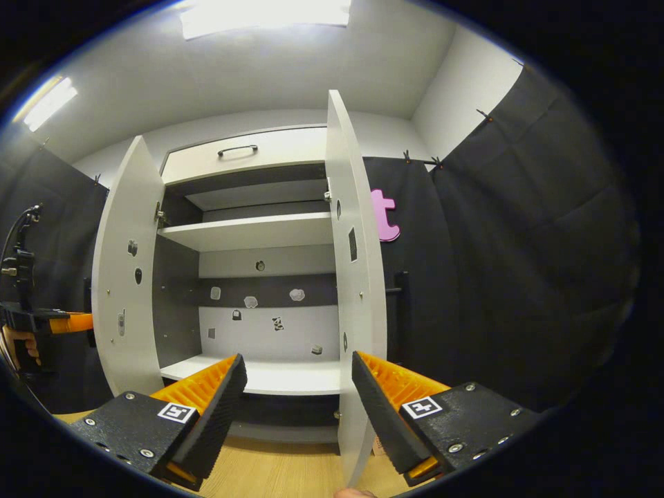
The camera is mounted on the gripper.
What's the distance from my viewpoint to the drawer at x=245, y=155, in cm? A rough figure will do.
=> approximately 50 cm
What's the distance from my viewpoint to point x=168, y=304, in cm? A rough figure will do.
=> approximately 48 cm
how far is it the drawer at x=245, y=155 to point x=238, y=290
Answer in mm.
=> approximately 496 mm
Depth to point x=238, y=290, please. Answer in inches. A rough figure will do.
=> approximately 27 in
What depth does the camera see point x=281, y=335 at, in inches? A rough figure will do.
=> approximately 27 in
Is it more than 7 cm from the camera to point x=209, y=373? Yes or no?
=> yes
